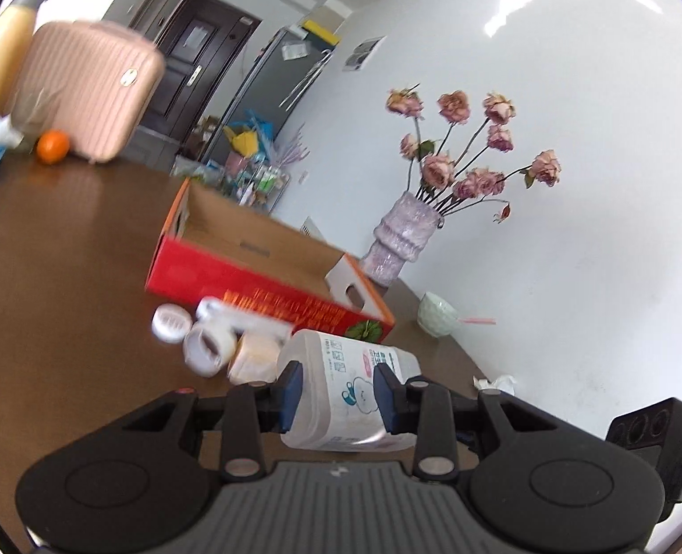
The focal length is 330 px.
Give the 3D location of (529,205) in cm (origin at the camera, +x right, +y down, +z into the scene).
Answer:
(50.6, -19.6, 77.4)

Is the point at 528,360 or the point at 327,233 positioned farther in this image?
the point at 327,233

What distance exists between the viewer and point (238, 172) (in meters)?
2.425

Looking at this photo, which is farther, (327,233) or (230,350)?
(327,233)

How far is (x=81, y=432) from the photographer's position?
0.152m

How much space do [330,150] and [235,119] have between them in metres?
1.370

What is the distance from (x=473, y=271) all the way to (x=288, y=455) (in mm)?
766

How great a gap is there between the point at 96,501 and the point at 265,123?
288.3 centimetres

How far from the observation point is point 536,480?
0.047m

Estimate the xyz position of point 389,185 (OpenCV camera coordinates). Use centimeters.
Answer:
(19.9, -37.7, 132.7)

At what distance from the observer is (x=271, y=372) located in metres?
0.292

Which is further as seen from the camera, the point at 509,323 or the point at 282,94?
the point at 282,94

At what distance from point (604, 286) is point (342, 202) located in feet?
4.008

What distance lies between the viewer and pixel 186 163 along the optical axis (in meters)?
2.550

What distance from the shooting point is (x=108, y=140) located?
0.455 m

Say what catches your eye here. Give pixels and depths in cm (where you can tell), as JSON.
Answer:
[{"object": "pale bowl", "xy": [436, 314], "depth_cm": 72.4}, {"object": "open red cardboard box", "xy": [254, 259]}, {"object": "pink suitcase", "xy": [89, 90], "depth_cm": 38.4}, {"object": "clear plastic bottle", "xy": [343, 383]}]

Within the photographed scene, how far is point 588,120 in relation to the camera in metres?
0.657

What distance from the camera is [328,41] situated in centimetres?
264.0
